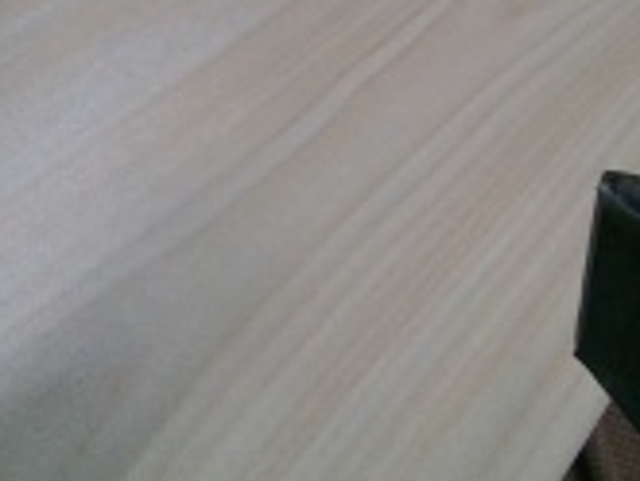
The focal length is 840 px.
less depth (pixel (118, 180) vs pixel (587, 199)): Pixel (118, 180).
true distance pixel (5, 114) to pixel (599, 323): 11 cm.
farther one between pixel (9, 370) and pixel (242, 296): Pixel (242, 296).
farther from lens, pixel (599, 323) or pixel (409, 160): Pixel (409, 160).
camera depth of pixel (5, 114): 16 cm.
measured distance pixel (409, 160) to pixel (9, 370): 10 cm.
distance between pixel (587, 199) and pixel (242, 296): 9 cm.
